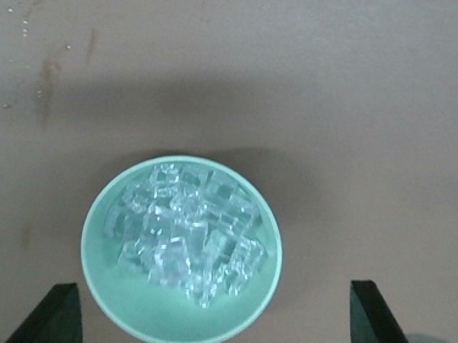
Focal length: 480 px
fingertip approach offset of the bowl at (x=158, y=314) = 17.0 centimeters
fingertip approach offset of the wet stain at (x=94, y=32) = 20.0 centimeters
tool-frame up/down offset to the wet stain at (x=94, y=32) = Up 10.2 centimeters
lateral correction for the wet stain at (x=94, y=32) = Left
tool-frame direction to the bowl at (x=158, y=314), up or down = Down
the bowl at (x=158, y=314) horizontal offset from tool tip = Left 5.2 centimeters
